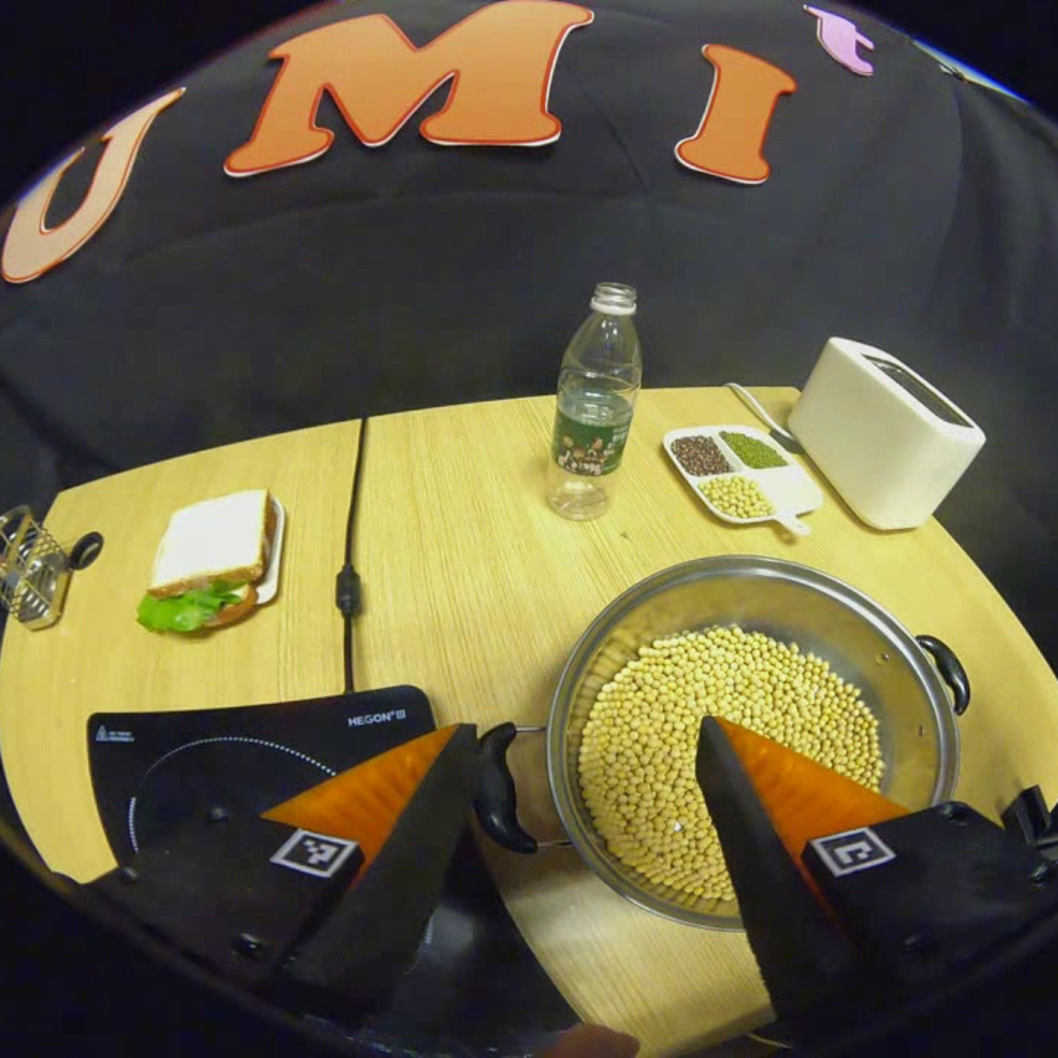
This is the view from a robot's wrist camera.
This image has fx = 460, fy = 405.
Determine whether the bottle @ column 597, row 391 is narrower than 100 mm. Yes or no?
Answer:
Yes
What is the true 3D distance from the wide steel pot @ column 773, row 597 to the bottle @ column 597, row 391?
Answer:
Somewhere around 208 mm.
